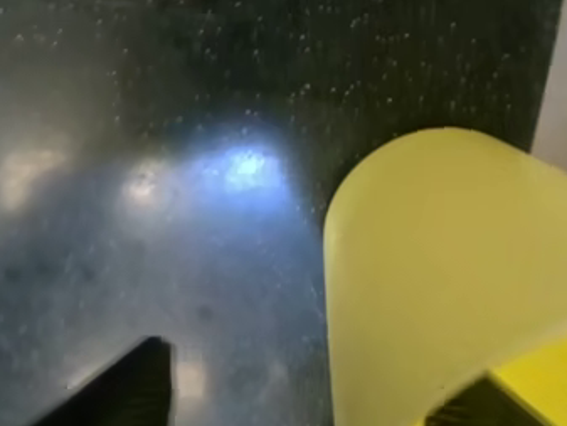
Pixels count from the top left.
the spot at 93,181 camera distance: 13.0 cm
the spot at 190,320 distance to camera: 15.3 cm
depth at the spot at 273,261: 14.8 cm
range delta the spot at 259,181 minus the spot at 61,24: 2.4 cm
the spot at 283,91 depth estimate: 12.8 cm
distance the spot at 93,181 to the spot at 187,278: 3.6 cm
